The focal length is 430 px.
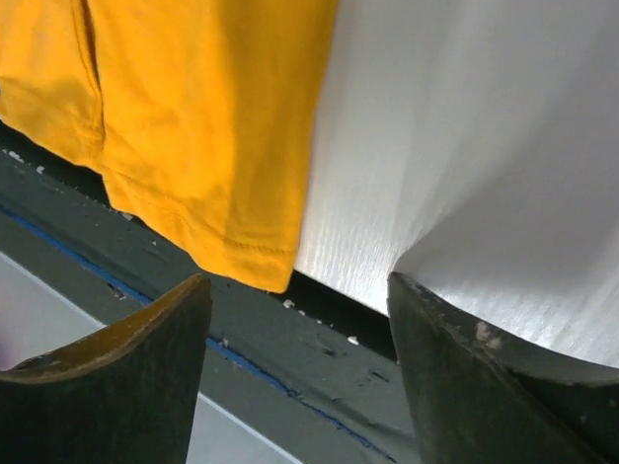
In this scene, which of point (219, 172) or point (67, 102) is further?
point (67, 102)

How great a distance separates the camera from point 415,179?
12.8 cm

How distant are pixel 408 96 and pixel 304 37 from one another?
0.034 metres

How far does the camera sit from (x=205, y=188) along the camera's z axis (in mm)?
169

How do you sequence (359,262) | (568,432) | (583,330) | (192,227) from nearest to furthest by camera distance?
(568,432) < (583,330) < (359,262) < (192,227)

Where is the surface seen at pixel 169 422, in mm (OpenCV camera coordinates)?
(-33, 45, 99)

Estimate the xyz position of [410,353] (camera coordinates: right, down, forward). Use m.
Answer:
(0.029, 0.035, 0.122)

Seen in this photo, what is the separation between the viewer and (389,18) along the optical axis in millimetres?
109

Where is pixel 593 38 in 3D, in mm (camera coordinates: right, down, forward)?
(60, -41, 90)

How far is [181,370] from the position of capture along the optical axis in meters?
0.108

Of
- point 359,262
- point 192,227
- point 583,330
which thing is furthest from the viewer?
point 192,227

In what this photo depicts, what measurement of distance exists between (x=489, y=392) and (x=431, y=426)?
0.037m

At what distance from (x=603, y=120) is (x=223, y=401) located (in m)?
0.249

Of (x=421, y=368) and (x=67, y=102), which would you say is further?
(x=67, y=102)

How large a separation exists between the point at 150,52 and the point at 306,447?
0.215 m

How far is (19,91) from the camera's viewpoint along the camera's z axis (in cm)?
21.0

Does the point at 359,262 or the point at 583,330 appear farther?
the point at 359,262

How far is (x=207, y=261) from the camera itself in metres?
0.178

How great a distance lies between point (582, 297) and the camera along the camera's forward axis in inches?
4.67

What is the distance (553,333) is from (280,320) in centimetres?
11.0

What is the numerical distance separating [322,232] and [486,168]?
6.3 centimetres

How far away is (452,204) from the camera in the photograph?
126mm

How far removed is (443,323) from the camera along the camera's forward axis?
0.097 m
